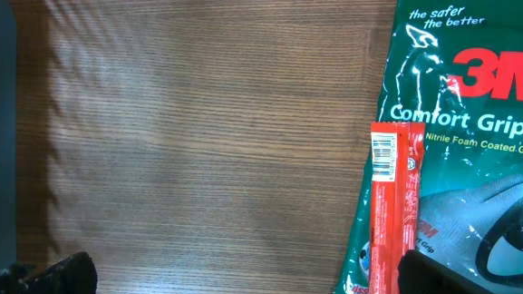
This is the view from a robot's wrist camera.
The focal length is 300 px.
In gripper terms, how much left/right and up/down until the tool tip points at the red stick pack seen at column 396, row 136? Right 0.097 meters, then up 0.004 meters
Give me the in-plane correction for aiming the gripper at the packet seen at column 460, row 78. Right 0.132 meters, then up 0.040 meters
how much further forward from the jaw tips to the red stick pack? 0.109 meters
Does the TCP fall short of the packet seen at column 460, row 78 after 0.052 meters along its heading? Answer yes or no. Yes
